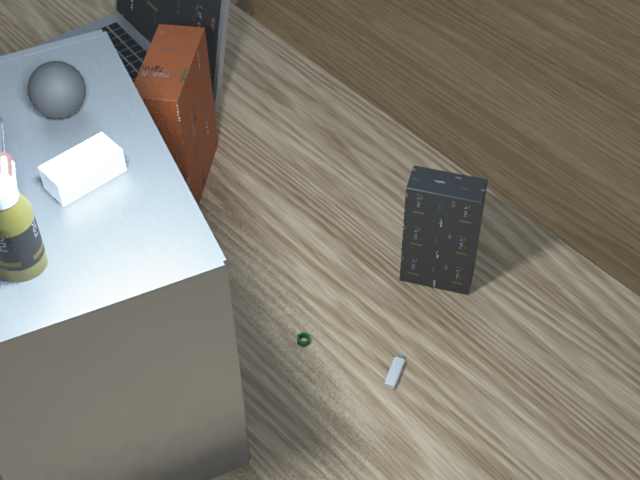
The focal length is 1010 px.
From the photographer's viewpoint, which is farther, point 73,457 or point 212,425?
point 212,425

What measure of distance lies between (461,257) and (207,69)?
439 mm

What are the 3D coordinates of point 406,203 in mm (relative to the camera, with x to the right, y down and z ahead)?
(104, -44, 1213)

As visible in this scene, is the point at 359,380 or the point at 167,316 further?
the point at 359,380

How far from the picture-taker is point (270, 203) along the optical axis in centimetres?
141.9

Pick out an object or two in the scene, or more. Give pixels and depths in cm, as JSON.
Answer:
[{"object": "block", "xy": [82, 168], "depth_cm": 93.1}]

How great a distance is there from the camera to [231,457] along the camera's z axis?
1117 mm

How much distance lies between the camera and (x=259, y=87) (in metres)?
1.59

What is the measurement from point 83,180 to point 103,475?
0.31m

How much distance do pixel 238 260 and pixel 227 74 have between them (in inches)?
15.59

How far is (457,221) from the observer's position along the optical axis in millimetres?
1210

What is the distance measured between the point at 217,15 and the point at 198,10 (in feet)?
0.17

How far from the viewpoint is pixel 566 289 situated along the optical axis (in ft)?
4.29

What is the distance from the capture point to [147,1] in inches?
63.04

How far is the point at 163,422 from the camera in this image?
1.01 metres

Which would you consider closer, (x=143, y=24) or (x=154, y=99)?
(x=154, y=99)

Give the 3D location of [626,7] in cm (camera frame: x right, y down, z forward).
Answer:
(94.6, -71.8, 312.1)

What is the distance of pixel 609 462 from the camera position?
3.733 feet
